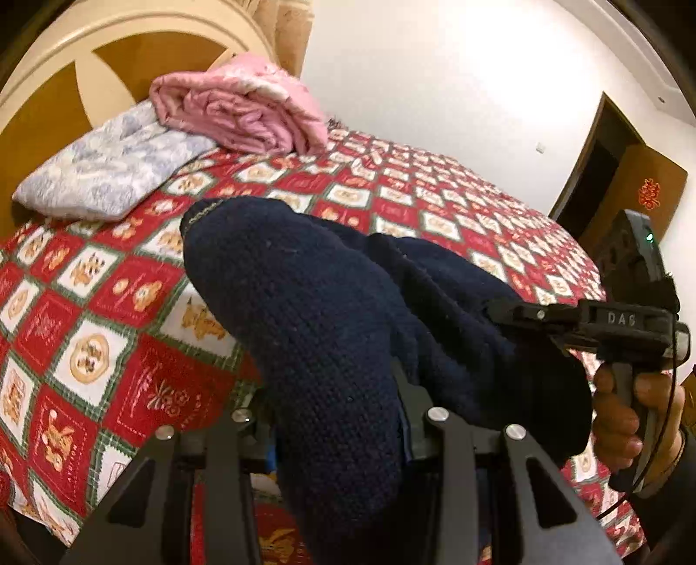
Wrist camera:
- Which one is closer to the lens, the point at column 203, row 275 or the point at column 397, row 508, in this image?
A) the point at column 203, row 275
B) the point at column 397, row 508
- B)
- Any idea how far the point at column 195, row 320 is from the point at column 311, row 408?
A) 18.5 cm
B) 3.3 cm
C) 10.4 cm
D) 5.9 cm
- A)
- Give me the range from the camera to the point at column 311, row 408.
A) 3.6 cm
B) 0.9 cm
C) 7.3 cm
D) 1.8 cm
- C)
